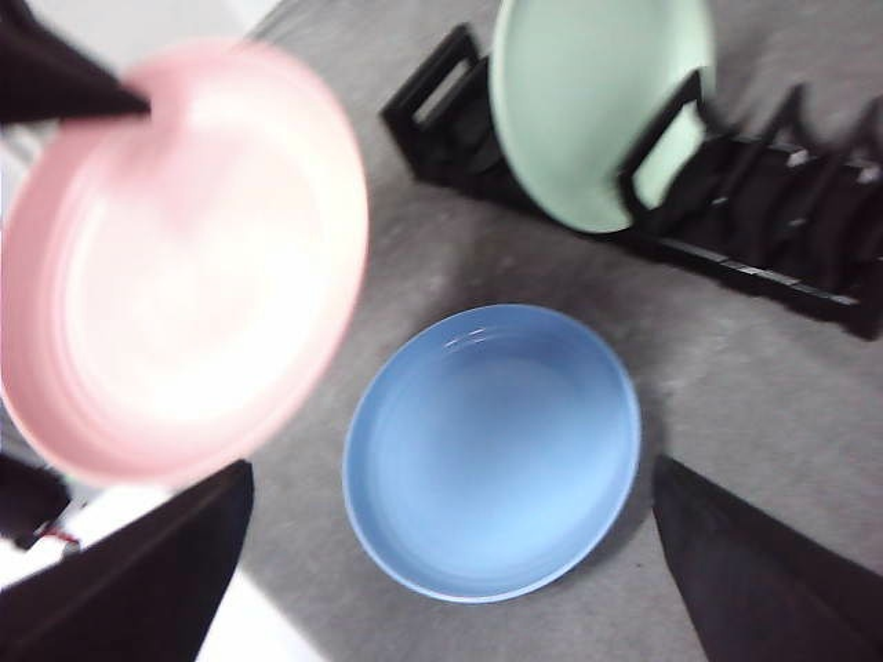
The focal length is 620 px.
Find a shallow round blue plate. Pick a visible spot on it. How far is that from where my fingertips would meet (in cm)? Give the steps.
Where the fingertips would meet: at (457, 478), depth ≈ 12.3 cm
Shallow round blue plate: at (490, 448), depth ≈ 41.3 cm
Forward = object depth - fingertip depth = 41.3 - 12.3 = 29.0 cm
Right of the fingertips ≈ 2.4 cm
Down from the fingertips ≈ 5.0 cm
Total distance = √(forward² + right² + down²) = √(29.0² + 2.4² + 5.0²) = 29.5 cm
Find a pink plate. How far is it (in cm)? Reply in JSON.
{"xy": [180, 261], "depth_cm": 29.8}
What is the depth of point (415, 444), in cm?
43.4
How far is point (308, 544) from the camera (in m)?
0.435
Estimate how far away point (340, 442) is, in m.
0.469
